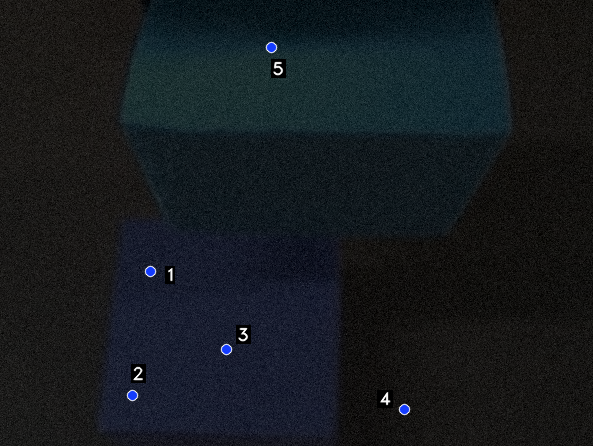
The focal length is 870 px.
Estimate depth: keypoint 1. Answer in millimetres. 221
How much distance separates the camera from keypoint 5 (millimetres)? 139
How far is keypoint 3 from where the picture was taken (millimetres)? 213
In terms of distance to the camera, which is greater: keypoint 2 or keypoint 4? keypoint 4
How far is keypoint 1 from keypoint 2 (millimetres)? 33
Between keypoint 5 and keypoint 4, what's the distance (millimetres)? 157
